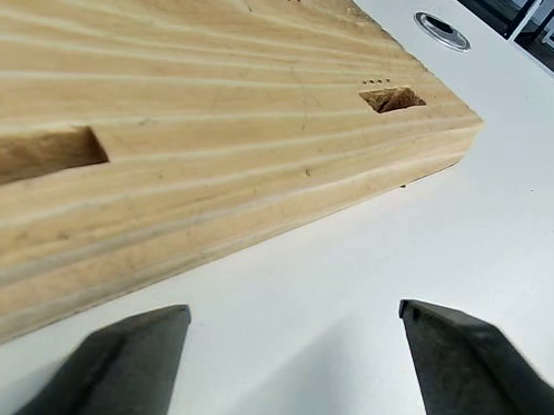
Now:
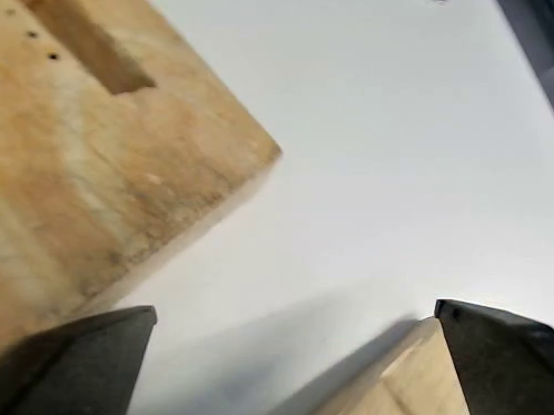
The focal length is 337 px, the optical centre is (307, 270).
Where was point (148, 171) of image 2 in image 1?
moved
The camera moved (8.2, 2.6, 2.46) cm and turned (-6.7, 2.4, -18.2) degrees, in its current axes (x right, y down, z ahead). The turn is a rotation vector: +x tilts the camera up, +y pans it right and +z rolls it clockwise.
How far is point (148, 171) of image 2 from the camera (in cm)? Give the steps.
In image 1: it moved, so can't triangulate
Depth by eye: about 9.9 cm
